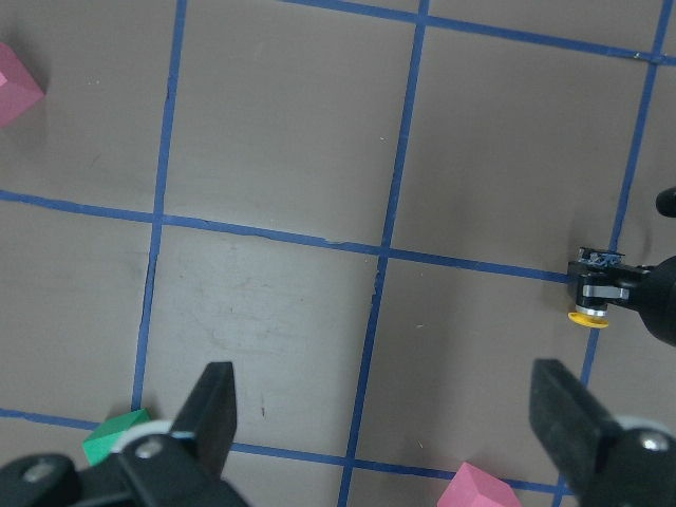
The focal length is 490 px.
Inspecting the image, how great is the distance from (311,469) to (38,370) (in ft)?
1.02

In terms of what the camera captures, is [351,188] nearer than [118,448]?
No

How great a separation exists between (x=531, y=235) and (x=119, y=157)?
43.0 centimetres

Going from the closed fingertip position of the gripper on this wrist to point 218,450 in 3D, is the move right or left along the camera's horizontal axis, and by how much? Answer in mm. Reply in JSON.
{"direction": "left", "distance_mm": 44}

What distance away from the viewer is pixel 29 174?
0.50 metres

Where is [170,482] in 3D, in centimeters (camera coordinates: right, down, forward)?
(-3.1, 4.0, 8.6)

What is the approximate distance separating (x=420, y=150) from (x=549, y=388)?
399mm

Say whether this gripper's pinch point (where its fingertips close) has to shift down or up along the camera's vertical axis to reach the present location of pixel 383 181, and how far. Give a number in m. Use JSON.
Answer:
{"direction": "up", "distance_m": 0.111}

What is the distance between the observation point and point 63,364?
20.61 inches

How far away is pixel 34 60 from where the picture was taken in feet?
1.60

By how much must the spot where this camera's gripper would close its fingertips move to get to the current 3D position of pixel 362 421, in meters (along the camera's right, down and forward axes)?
(0.006, 0.146, 0.377)

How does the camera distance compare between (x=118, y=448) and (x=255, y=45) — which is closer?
(x=118, y=448)

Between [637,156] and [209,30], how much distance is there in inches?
17.80

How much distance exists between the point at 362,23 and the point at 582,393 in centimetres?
45.3

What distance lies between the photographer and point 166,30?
0.49m

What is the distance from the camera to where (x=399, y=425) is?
0.54 m

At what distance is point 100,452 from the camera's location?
491 millimetres

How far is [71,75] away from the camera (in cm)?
49.0

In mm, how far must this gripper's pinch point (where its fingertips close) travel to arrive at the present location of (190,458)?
74

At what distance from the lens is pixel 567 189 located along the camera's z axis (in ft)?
1.68

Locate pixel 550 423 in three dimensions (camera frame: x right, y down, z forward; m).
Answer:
(0.054, 0.045, 0.130)

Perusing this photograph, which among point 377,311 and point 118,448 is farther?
point 377,311

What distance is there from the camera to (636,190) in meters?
0.51

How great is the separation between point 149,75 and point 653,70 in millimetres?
507

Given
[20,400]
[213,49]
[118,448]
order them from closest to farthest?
[118,448] < [213,49] < [20,400]

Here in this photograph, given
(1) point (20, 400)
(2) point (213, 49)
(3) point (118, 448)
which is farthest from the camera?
(1) point (20, 400)

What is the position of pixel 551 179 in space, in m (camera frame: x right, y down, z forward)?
(0.211, -0.075, 0.509)
